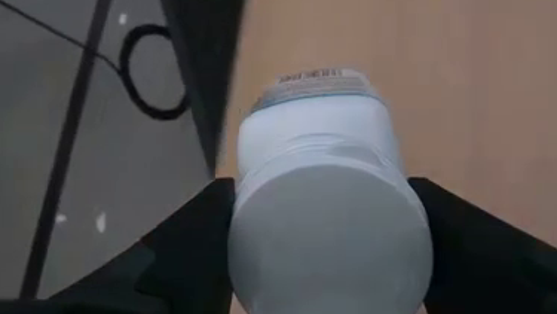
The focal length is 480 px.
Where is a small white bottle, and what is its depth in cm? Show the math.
Position in the image: (329, 232)
Edges: (235, 210), (424, 210)
Size in pixels = 424 - 235 = 189 px
True size: about 3.3 cm
Distance = focal length * true size / size in pixels = 480 * 3.3 / 189 = 8.4 cm
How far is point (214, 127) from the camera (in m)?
0.806
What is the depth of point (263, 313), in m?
0.087
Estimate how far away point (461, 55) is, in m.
0.251
